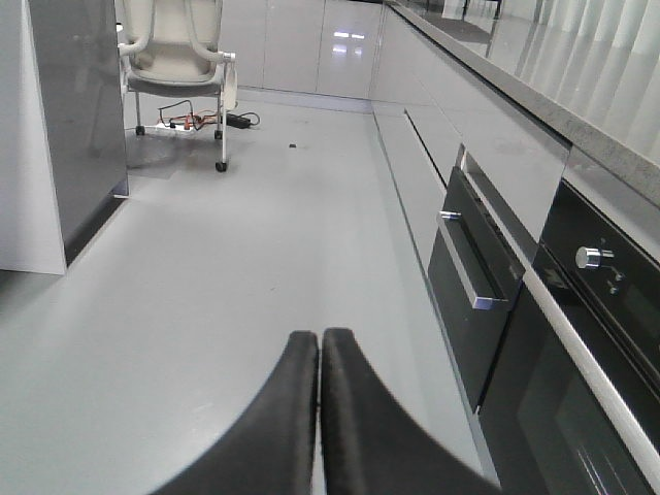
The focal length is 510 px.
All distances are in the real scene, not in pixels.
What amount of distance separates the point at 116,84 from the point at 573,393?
187.0cm

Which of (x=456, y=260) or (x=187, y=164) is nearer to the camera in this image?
(x=456, y=260)

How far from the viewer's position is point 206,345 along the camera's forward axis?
1.443 metres

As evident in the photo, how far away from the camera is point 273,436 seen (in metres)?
0.074

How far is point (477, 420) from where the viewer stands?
1171 mm

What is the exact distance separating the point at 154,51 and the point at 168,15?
0.577 ft

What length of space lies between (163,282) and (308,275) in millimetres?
494

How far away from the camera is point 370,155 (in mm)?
3059

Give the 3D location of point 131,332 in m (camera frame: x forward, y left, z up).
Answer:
(1.460, 0.530, -0.303)

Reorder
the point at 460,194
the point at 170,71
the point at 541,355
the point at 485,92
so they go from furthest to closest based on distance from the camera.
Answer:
the point at 170,71 > the point at 460,194 > the point at 485,92 > the point at 541,355

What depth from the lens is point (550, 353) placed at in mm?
843

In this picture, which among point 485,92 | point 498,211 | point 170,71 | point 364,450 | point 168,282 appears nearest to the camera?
point 364,450

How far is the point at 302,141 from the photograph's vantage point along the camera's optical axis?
3.155 metres

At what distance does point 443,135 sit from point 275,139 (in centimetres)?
165.9

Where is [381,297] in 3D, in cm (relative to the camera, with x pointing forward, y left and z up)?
(174.5, -21.7, -24.4)

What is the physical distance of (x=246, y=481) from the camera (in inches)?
2.47

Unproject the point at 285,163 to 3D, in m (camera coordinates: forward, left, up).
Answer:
(2.806, 0.179, 0.347)

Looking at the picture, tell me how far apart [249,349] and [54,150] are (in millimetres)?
838

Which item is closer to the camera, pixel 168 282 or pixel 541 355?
pixel 541 355

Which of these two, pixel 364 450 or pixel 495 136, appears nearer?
pixel 364 450

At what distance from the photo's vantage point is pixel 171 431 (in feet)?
3.873

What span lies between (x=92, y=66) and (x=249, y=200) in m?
0.848

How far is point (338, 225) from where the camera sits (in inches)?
86.27
